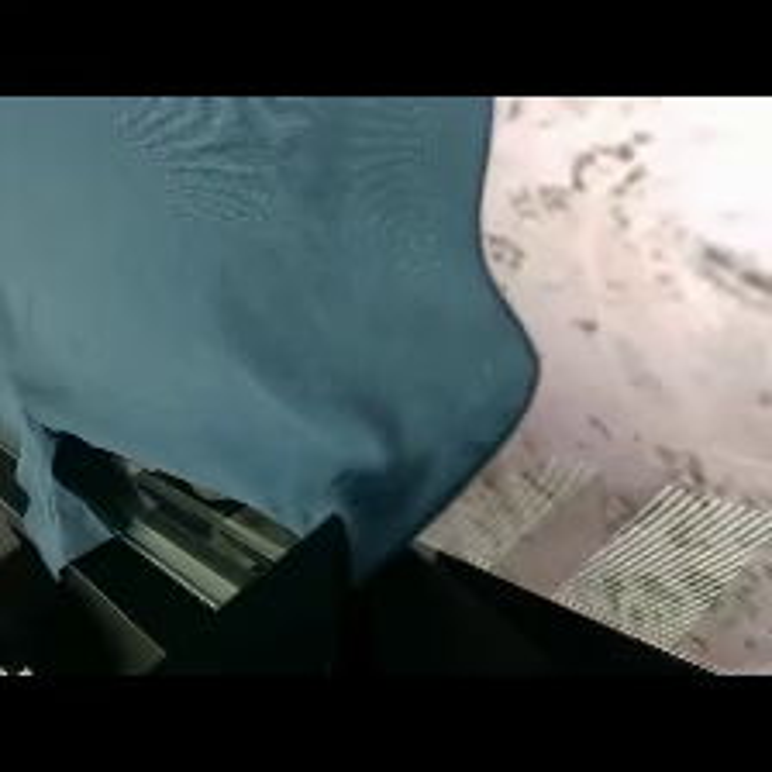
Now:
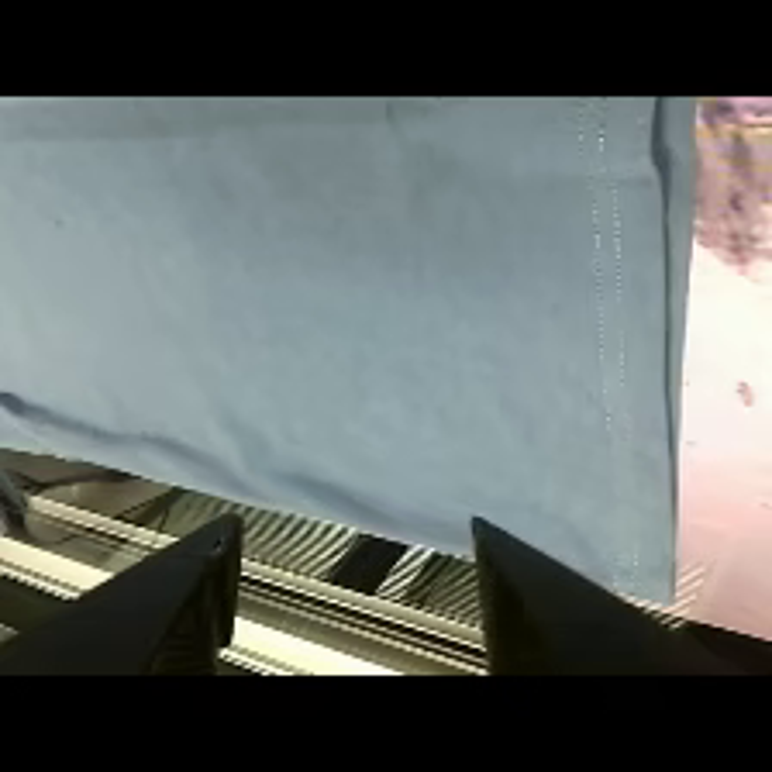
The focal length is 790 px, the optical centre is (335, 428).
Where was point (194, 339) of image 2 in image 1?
[109, 236]
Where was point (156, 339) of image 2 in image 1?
[86, 243]
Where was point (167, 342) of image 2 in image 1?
[93, 246]
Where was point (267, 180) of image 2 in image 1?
out of view
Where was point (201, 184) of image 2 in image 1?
out of view
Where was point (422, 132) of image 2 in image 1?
out of view
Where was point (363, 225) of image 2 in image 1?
out of view
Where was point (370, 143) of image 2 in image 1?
out of view
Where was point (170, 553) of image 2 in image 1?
on the gripper
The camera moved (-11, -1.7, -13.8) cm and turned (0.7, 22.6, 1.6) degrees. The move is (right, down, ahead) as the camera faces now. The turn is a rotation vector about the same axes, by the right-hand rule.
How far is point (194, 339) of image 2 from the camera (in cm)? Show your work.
Same point in image 1: (109, 236)
Lens distortion: small
With the camera's turn undone = (109, 236) rotated by (-0.7, -22.6, -1.6) degrees = (-300, 216)
Disparity in x = -300 − 194 = -494 px
Pixels from centre = -300 − 335 = -635 px
Depth = (focal length × move right − pixels from centre × move ahead) ÷ disparity = (790 × (-11) − (-635) × (-13.8)) ÷ (-494) = (-8690 − 8763) ÷ (-494) = -17453 ÷ (-494) = 35.3 cm
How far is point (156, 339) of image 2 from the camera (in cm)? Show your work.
Same point in image 1: (86, 243)
Lens distortion: small
With the camera's turn undone = (86, 243) rotated by (-0.7, -22.6, -1.6) degrees = (-335, 223)
Disparity in x = -335 − 156 = -491 px
Pixels from centre = -335 − 335 = -670 px
Depth = (focal length × move right − pixels from centre × move ahead) ÷ disparity = (790 × (-11) − (-670) × (-13.8)) ÷ (-491) = (-8690 − 9246) ÷ (-491) = -17936 ÷ (-491) = 36.5 cm
